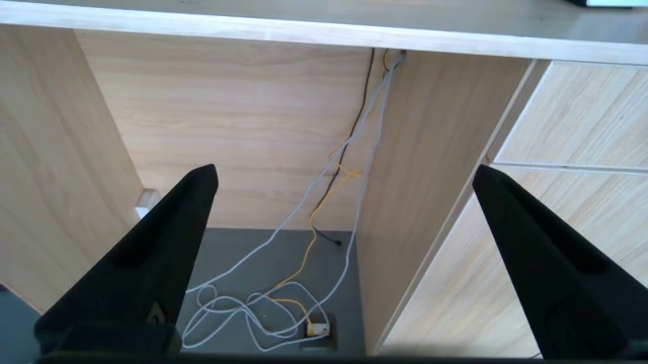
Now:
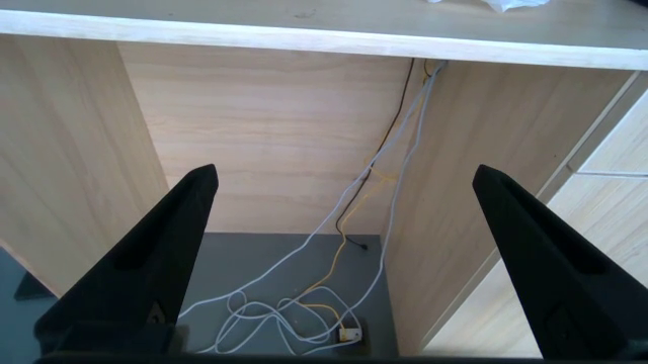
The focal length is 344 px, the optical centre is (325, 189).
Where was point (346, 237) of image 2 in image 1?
[319, 233]
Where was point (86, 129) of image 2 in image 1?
[38, 120]
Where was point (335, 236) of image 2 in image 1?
[307, 231]
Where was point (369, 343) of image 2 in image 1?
[336, 338]
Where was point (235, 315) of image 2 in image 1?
[204, 309]
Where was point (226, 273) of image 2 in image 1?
[198, 267]
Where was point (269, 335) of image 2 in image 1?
[237, 329]
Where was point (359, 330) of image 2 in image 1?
[327, 325]
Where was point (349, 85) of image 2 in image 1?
[312, 79]
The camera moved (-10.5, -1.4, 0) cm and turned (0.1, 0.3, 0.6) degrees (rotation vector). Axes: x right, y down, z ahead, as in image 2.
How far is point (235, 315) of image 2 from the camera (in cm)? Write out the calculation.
Match in image 1: (204, 309)
Lens distortion: small
Without the rotation = (204, 309) rotated by (-0.1, -0.3, -0.6) degrees = (203, 311)
Shift in x = 203 − 235 = -32 px
Pixels from centre = 203 − 325 = -122 px
Depth = (focal length × move right − pixels from centre × move ahead) ÷ shift = (344 × (-10.5) − (-122) × 0) ÷ (-32) = (-3612 − 0) ÷ (-32) = -3612 ÷ (-32) = 112.9 cm
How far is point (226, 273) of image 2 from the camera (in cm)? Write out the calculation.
Match in image 1: (198, 267)
Lens distortion: small
Without the rotation = (198, 267) rotated by (-0.1, -0.3, -0.6) degrees = (197, 269)
Shift in x = 197 − 226 = -29 px
Pixels from centre = 197 − 325 = -128 px
Depth = (focal length × move right − pixels from centre × move ahead) ÷ shift = (344 × (-10.5) − (-128) × 0) ÷ (-29) = (-3612 − 0) ÷ (-29) = -3612 ÷ (-29) = 124.6 cm
